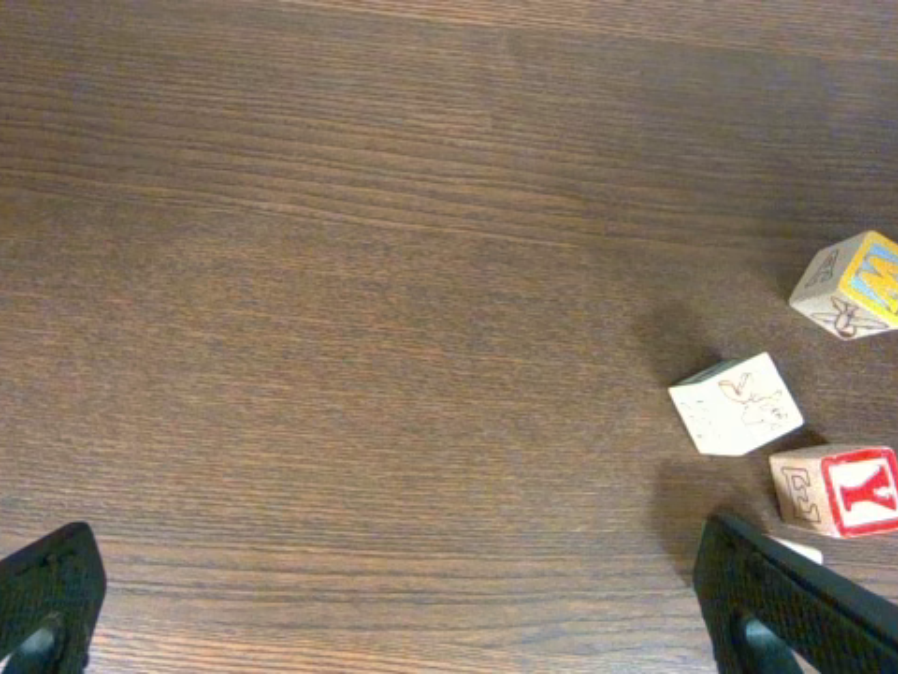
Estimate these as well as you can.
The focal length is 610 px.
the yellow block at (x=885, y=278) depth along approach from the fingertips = 0.155 metres.
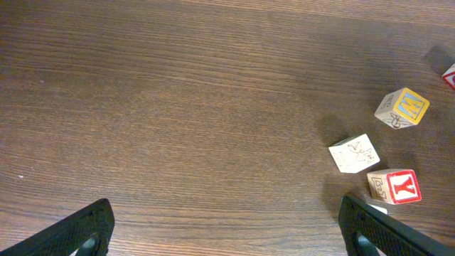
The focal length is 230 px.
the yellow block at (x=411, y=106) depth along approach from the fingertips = 0.155 metres.
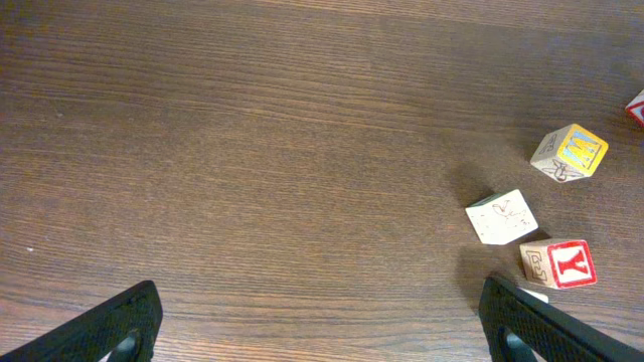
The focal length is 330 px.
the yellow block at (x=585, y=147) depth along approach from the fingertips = 0.156 metres.
